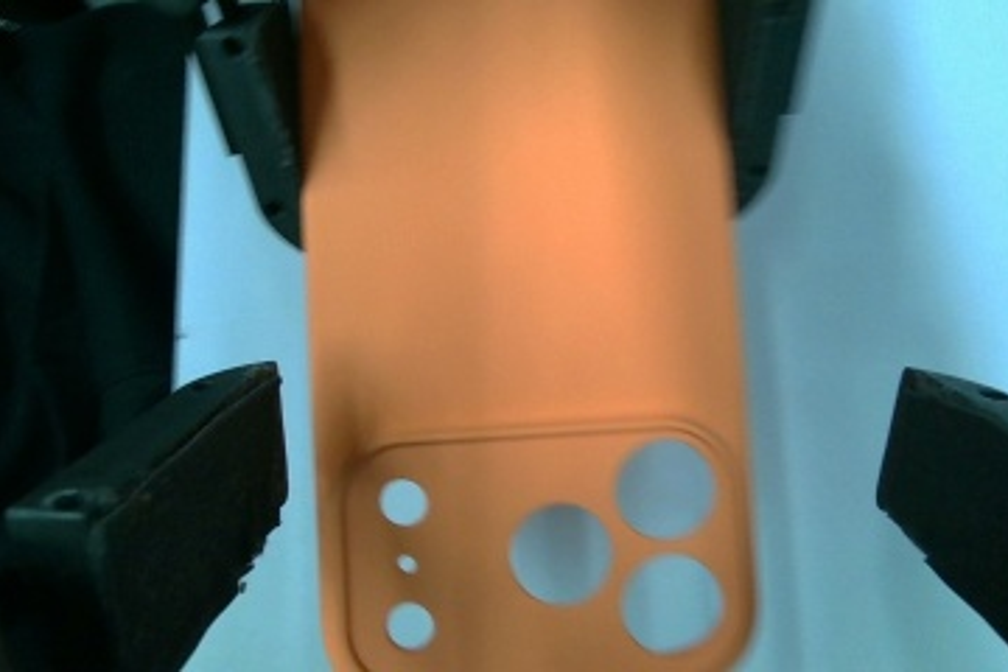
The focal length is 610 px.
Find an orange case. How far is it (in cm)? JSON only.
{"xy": [519, 217], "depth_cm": 9.6}
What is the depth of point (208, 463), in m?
0.07
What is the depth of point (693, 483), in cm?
17.3
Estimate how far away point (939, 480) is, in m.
0.08
